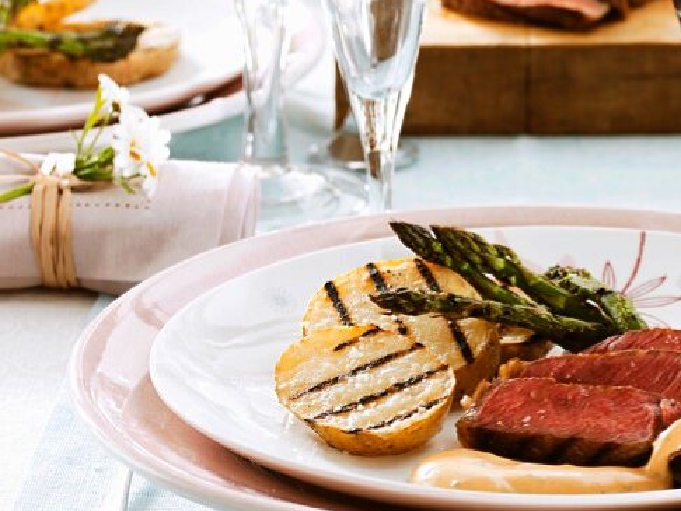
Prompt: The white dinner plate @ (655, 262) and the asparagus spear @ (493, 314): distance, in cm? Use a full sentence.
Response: The white dinner plate @ (655, 262) and the asparagus spear @ (493, 314) are 7.9 cm apart.

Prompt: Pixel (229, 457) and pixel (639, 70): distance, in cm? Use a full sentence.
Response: Pixel (229, 457) and pixel (639, 70) are 42.4 cm apart.

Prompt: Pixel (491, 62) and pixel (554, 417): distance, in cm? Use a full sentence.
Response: Pixel (491, 62) and pixel (554, 417) are 40.6 cm apart.

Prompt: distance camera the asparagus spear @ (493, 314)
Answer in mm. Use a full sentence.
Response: From the lens, the asparagus spear @ (493, 314) is about 998 mm away.

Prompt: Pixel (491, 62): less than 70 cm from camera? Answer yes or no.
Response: no

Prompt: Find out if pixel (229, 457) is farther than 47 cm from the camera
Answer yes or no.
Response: yes

